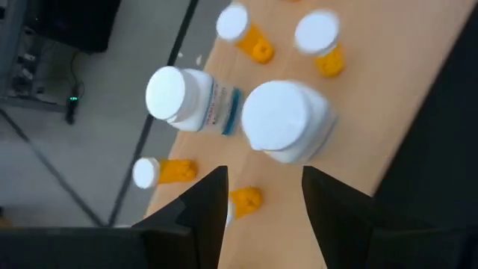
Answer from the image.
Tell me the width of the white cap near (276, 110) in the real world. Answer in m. 0.036 meters
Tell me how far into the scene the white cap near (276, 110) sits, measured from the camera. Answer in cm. 12.5 centimeters
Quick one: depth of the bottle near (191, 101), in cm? 16.8 centimeters
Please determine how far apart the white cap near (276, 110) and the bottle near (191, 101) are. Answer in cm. 6.9 centimeters
